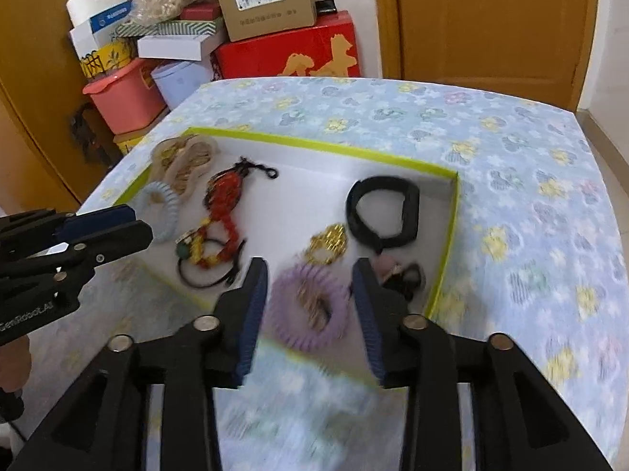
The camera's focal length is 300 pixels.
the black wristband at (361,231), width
Around 5.0 cm, I'd say.

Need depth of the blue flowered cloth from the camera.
Estimated at 15.8 cm.

